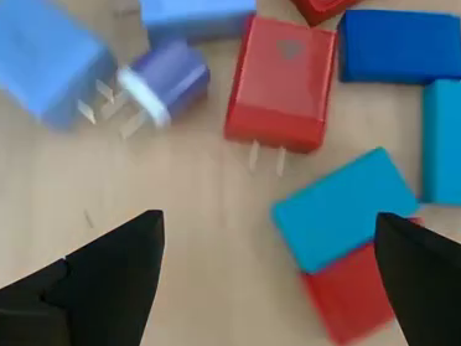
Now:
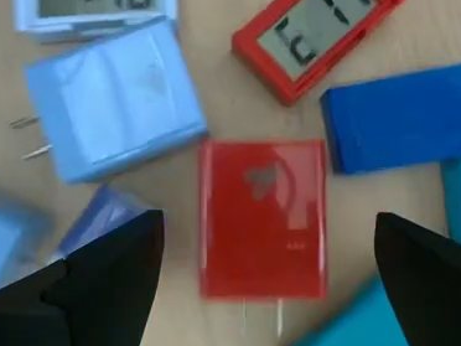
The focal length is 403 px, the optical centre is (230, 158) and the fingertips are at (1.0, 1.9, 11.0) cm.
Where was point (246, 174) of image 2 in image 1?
[279, 42]
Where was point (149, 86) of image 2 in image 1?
out of view
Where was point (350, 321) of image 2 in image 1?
[336, 177]
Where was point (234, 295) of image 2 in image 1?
[249, 136]
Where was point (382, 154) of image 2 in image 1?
[380, 64]
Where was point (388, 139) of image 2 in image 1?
[385, 53]
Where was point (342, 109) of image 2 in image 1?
[354, 28]
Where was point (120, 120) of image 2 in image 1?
out of view
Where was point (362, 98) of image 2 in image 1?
[371, 22]
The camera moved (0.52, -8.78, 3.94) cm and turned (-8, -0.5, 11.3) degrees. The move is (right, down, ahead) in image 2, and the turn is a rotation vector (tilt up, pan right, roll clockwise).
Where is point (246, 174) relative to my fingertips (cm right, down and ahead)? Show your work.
In image 1: (279, 42)
Lens distortion: small
With the camera's turn undone = (279, 42) rotated by (8, 0.5, -11.3) degrees = (255, -30)
Parallax in y = -30 - 174 = -204 px
Pixels from centre = -30 - 158 = -188 px
Depth = (focal length × move down - pixels from centre × move ahead) / parallax = (403 × (-8.78) - (-188) × 3.94) / (-204) = (-3538.34 - (-740.72)) / (-204) = -2797.62 / (-204) = 13.7 cm
Right of the camera = (x - centre x) × depth / focal length = (246 - 230) × 13.7 / 403 = 0.5 cm
Down from the camera = (y - centre y) × depth / focal length = (174 - 158) × 13.7 / 403 = 0.5 cm
From the fingertips = (right, down, depth) - fingertips = (0.5, 0.5, 13.7) - (1.0, 1.9, 11.0) = (-0.5, -1.4, 2.7) cm
Would closing now pinch that exact spot? no
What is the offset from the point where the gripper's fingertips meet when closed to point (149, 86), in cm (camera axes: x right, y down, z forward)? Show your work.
In image 1: out of view, so can't triangulate
Depth by eye ≈ 14.1 cm
Right of the camera = (x - centre x) × depth / focal length = (149 - 230) × 14.1 / 403 = -2.8 cm
Down from the camera = (y - centre y) × depth / focal length = (86 - 158) × 14.1 / 403 = -2.5 cm
From the fingertips = (right, down, depth) - fingertips = (-2.8, -2.5, 14.1) - (1.0, 1.9, 11.0) = (-3.8, -4.4, 3.1) cm
Would closing now pinch that exact spot? no
